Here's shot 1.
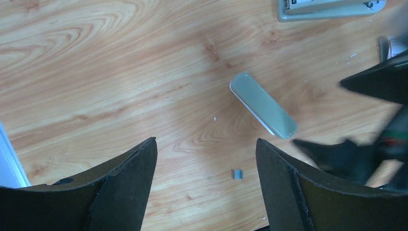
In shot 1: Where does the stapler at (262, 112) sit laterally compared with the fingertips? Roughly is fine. 70 millimeters right.
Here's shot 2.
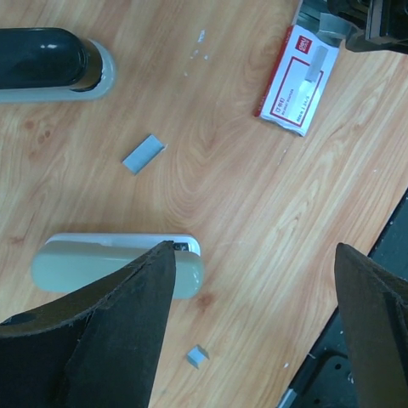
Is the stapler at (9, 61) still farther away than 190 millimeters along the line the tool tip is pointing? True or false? False.
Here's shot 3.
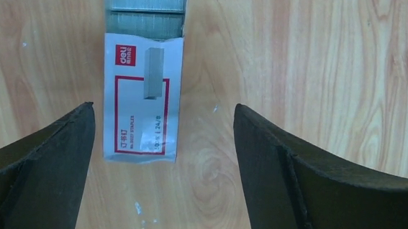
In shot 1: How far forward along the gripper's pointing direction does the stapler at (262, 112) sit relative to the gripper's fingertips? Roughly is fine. ~90 millimeters.
